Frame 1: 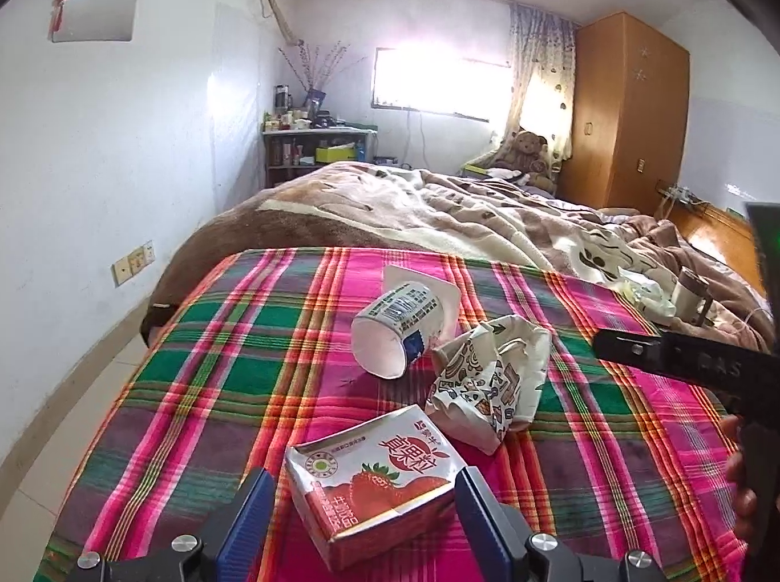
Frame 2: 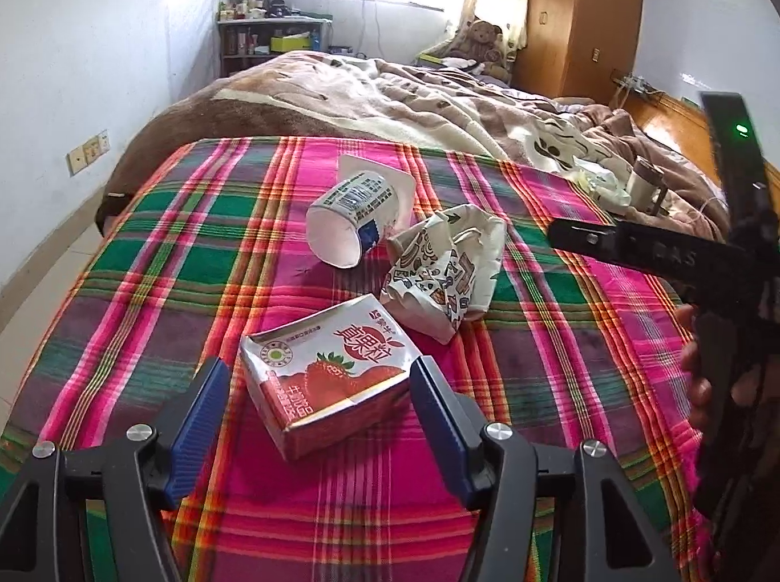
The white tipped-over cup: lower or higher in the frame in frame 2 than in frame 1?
higher
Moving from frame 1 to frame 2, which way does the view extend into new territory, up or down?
down
